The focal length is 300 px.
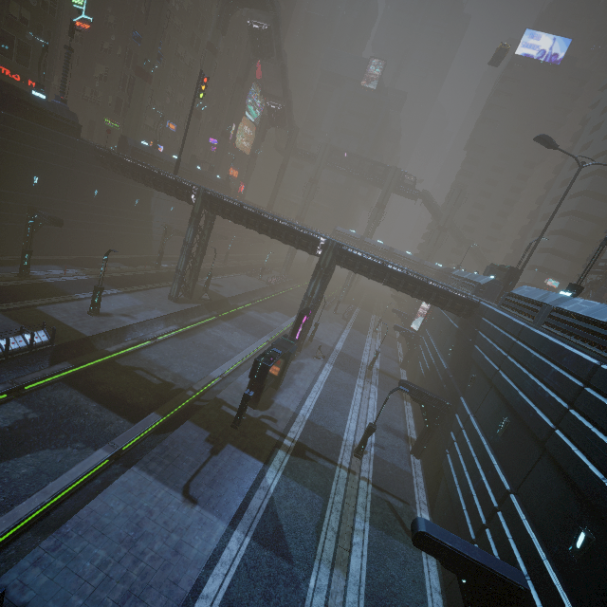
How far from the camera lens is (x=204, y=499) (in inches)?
530

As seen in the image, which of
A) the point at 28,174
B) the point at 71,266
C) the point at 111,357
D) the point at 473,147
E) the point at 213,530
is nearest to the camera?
the point at 213,530

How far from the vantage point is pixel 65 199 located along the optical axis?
101 feet

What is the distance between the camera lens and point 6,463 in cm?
1288

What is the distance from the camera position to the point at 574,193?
47.4m

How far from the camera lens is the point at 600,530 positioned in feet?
27.7

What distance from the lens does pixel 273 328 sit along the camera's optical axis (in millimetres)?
38656

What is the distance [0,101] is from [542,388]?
131 feet

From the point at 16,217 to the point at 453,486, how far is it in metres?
39.5

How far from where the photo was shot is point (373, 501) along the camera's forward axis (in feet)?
55.5

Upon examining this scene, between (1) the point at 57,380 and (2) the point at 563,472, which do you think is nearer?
(2) the point at 563,472

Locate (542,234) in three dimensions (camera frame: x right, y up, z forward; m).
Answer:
(20.69, 5.96, 26.33)

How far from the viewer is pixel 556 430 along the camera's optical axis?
11398mm

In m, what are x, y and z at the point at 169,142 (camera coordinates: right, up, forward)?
(-23.64, 28.32, 53.47)

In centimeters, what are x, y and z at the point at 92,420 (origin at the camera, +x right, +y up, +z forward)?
(-1137, -631, 1636)

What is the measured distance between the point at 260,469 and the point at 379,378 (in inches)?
801

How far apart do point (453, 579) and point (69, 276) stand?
35.8m

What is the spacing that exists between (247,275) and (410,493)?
43354 mm

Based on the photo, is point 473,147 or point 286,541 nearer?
point 286,541

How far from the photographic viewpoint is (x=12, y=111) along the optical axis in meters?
24.3

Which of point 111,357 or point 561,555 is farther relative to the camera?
point 111,357

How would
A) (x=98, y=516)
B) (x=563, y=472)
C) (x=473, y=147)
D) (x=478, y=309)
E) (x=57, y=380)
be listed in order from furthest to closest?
(x=473, y=147)
(x=478, y=309)
(x=57, y=380)
(x=98, y=516)
(x=563, y=472)

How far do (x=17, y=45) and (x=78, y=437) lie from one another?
1546 inches
